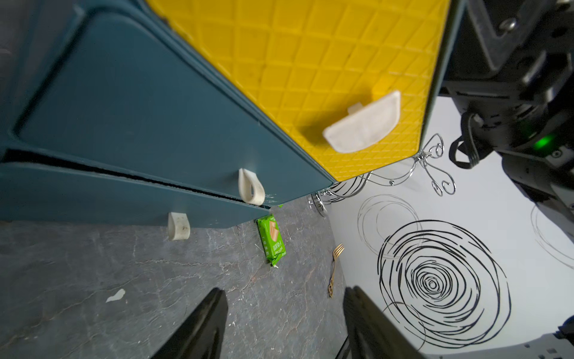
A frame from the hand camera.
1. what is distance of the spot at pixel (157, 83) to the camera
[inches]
2.4
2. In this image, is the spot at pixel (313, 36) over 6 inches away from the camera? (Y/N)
N
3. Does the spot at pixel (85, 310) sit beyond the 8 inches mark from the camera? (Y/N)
N
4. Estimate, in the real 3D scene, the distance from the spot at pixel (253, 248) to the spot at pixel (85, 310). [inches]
7.4
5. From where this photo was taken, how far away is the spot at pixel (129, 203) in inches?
5.0
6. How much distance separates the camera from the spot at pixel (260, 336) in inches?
10.1
